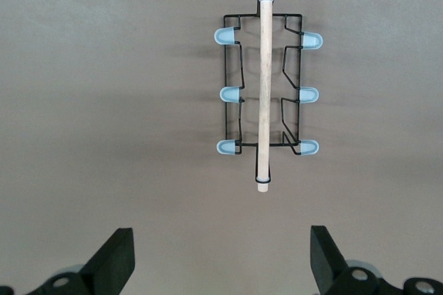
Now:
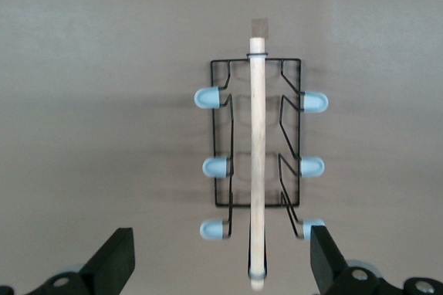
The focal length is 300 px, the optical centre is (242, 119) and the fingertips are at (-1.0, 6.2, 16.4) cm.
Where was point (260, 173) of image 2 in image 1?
[267, 94]
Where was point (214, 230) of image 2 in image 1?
[228, 147]
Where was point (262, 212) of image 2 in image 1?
[267, 128]
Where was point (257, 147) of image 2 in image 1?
[265, 73]
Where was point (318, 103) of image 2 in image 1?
[315, 42]
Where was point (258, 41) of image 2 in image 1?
out of view
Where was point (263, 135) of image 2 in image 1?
[270, 64]
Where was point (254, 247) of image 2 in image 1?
[260, 157]
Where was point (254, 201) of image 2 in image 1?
[261, 119]
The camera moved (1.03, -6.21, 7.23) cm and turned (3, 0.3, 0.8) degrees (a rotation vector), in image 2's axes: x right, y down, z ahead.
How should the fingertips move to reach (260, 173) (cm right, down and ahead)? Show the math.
In image 1: (267, 94)
Lens distortion: small
Without the rotation = (267, 94) rotated by (-3, -0.3, -0.8) degrees = (265, 109)
Parallax in y = 109 - 173 = -64 px
Pixels from centre = 109 - 119 = -10 px
Depth = (focal length · move down - pixels from centre · move ahead) / parallax = (300 · (-6.21) - (-10) · 7.23) / (-64) = (-1863 - (-72.3)) / (-64) = -1790.7 / (-64) = 28.0 cm
Right of the camera = (x - centre x) · depth / focal length = (260 - 242) · 28.0 / 300 = 1.7 cm
Down from the camera = (y - centre y) · depth / focal length = (173 - 119) · 28.0 / 300 = 5.0 cm
Offset = (right, down, depth) - fingertips = (1.7, 5.0, 28.0) - (-1.0, 6.2, 16.4) = (2.7, -1.2, 11.6) cm
If I closed now, would that point be between the fingertips? no
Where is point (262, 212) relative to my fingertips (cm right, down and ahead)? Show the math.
In image 1: (267, 128)
Lens distortion: small
Without the rotation = (267, 128) rotated by (-3, -0.3, -0.8) degrees = (266, 143)
Parallax in y = 143 - 212 = -69 px
Pixels from centre = 143 - 119 = 24 px
Depth = (focal length · move down - pixels from centre · move ahead) / parallax = (300 · (-6.21) - 24 · 7.23) / (-69) = (-1863 - 173.52) / (-69) = -2036.52 / (-69) = 29.5 cm
Right of the camera = (x - centre x) · depth / focal length = (262 - 242) · 29.5 / 300 = 2.0 cm
Down from the camera = (y - centre y) · depth / focal length = (212 - 119) · 29.5 / 300 = 9.1 cm
Offset = (right, down, depth) - fingertips = (2.0, 9.1, 29.5) - (-1.0, 6.2, 16.4) = (3.0, 2.9, 13.1) cm
If I closed now, would that point be between the fingertips? no
